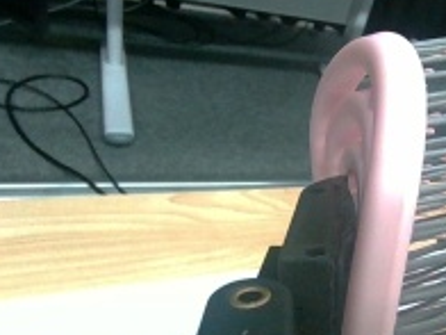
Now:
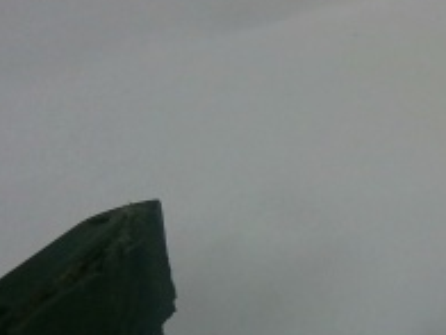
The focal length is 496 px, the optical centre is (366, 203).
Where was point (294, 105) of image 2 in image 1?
out of view
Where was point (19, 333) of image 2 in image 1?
on the gripper
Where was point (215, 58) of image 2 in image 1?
out of view
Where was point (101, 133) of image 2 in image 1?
out of view
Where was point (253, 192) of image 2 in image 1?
out of view
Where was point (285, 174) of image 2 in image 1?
out of view
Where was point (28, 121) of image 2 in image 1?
out of view
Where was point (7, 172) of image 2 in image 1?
out of view
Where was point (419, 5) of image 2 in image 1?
out of view
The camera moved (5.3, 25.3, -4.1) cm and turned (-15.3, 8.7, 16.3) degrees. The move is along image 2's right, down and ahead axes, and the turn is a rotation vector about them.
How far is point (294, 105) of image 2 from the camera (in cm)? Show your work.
In image 1: out of view, so can't triangulate
Depth by eye ~ 20.4 cm
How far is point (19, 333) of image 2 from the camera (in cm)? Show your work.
In image 1: it moves with the camera, so can't triangulate
Depth by eye ~ 5.4 cm
